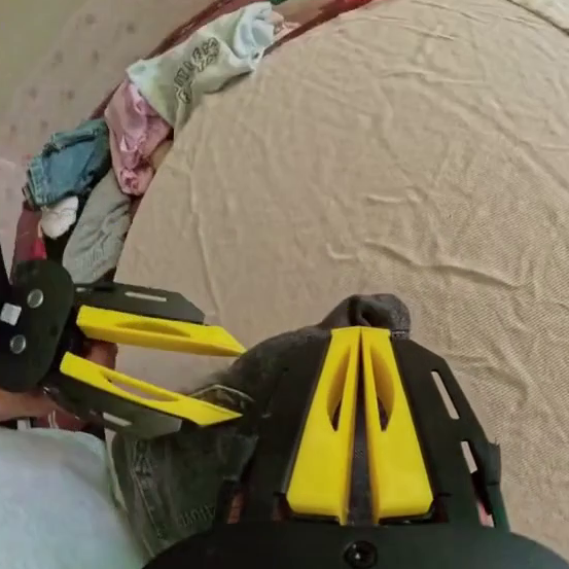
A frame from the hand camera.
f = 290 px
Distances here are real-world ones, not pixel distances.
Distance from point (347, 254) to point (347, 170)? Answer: roughly 7.8 cm
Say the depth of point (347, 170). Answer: roughly 23.0 cm
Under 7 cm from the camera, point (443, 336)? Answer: no
